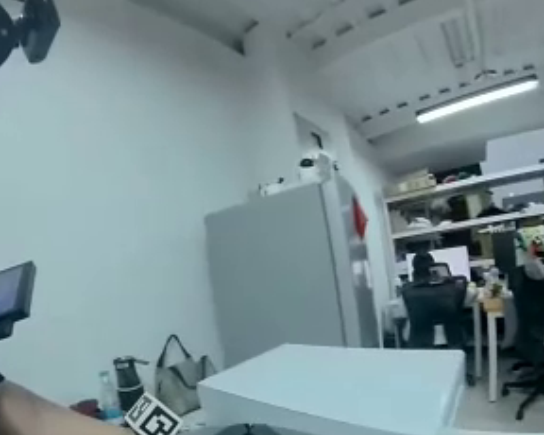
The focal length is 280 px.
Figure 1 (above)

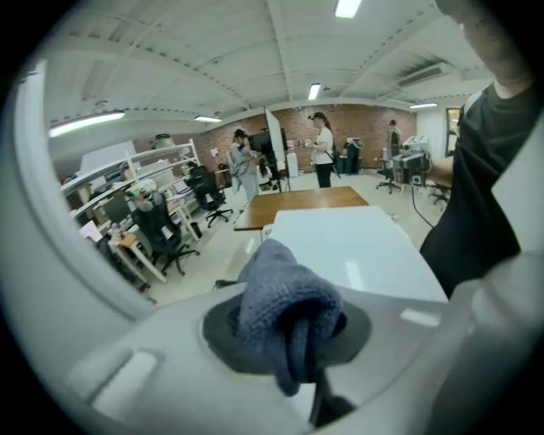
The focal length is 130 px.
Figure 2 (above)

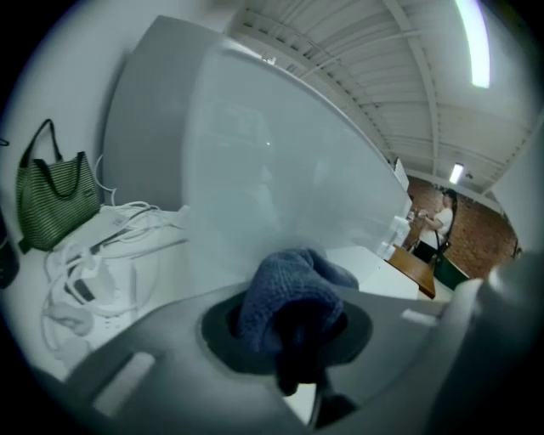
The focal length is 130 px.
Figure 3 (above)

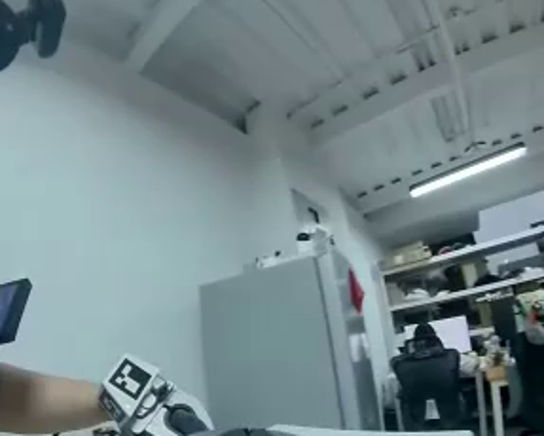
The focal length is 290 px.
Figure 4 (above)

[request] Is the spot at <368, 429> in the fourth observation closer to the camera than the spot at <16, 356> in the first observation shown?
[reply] no
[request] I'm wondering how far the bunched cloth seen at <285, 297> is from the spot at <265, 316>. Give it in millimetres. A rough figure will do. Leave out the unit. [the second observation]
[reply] 17
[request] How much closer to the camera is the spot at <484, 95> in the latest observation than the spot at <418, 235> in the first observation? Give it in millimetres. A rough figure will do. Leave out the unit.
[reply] 1153
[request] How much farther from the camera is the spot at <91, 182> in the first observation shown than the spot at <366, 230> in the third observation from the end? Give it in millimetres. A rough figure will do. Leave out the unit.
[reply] 729
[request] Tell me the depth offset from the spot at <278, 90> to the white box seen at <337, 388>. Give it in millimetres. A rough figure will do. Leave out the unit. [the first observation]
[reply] -1375
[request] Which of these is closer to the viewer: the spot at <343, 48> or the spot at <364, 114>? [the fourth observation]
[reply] spot at <343, 48>
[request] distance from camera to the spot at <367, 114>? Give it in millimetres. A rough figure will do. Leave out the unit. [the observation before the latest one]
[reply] 2034
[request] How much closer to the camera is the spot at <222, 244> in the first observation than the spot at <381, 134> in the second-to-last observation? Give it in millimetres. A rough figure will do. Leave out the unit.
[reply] 1402
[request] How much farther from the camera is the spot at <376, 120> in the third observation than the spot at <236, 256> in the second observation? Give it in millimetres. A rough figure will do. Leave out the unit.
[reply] 429
